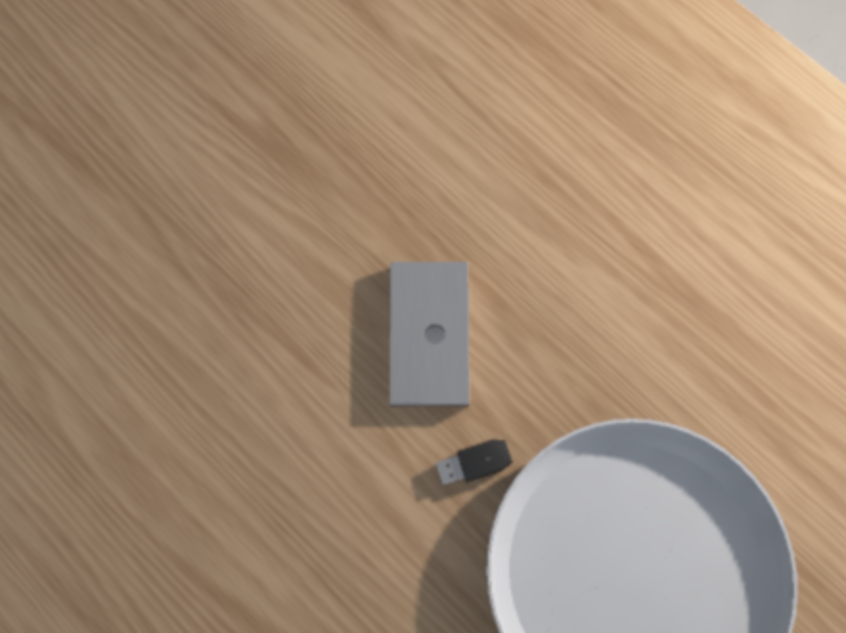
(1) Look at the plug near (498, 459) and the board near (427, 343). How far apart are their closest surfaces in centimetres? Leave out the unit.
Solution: 2.1
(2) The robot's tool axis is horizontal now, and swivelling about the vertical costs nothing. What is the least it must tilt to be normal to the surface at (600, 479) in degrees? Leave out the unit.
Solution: 90
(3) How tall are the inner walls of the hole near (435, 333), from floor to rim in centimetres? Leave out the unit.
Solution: 0.7
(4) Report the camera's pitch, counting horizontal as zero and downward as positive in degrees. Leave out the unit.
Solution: 76
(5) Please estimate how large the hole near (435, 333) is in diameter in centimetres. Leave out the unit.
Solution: 1.1
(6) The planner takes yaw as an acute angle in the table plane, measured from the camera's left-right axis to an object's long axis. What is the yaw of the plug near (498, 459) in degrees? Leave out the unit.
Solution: 18
